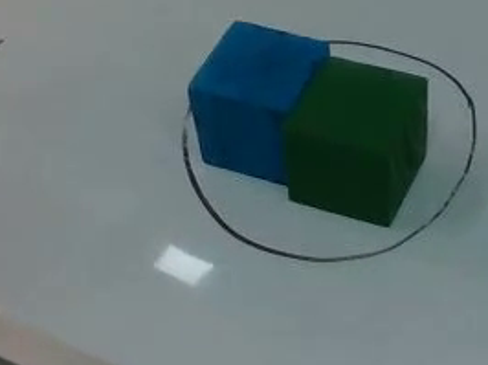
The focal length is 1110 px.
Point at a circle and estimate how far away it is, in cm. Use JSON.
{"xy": [288, 230], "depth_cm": 49.7}
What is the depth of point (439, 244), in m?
0.488
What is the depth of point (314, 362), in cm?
45.0
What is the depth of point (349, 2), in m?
0.604
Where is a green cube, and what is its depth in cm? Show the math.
Position in the image: (356, 125)
Opposite edges: (338, 213), (370, 66)
Span in the image = sqrt((370 - 338)**2 + (213 - 66)**2) = 150 px
Actual span ~ 6.6 cm
Distance = focal length * actual span / span in the image = 1110 * 6.6 / 150 = 48.8 cm
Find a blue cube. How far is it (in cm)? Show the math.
Position in the image: (246, 87)
Opposite edges: (226, 167), (272, 29)
Span in the image = sqrt((272 - 226)**2 + (167 - 29)**2) = 145 px
Actual span ~ 6.6 cm
Distance = focal length * actual span / span in the image = 1110 * 6.6 / 145 = 50.5 cm
